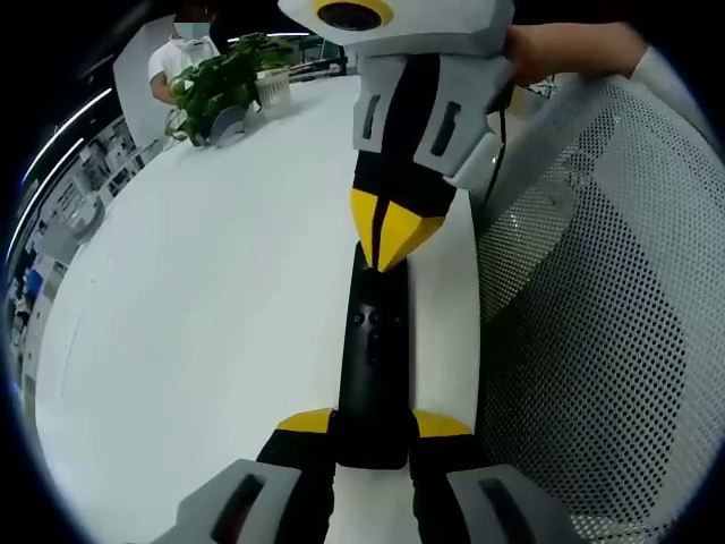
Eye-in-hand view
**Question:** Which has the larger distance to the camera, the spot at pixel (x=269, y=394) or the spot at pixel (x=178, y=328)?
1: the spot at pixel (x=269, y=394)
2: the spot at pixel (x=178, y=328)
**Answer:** 2: the spot at pixel (x=178, y=328)

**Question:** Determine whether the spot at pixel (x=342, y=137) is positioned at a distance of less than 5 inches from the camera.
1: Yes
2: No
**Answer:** 2: No

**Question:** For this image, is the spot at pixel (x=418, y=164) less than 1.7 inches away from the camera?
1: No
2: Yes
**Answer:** 1: No

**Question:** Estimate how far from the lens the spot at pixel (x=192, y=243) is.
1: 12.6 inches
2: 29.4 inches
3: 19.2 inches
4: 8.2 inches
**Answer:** 4: 8.2 inches

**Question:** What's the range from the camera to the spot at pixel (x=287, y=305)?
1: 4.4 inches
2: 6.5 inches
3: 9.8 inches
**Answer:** 2: 6.5 inches

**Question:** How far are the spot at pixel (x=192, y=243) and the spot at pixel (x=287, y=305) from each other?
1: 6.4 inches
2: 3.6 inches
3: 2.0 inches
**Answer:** 1: 6.4 inches

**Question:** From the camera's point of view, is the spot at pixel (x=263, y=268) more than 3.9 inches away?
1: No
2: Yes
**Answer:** 2: Yes

